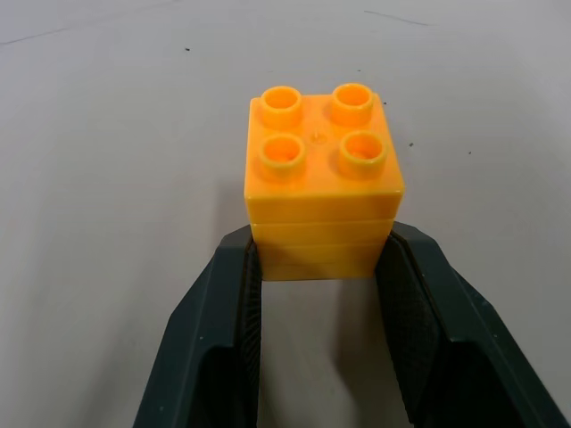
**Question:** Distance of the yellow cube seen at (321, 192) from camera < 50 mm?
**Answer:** No

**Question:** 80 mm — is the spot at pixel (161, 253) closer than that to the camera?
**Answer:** No

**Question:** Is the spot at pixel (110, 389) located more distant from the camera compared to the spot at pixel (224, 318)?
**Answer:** Yes

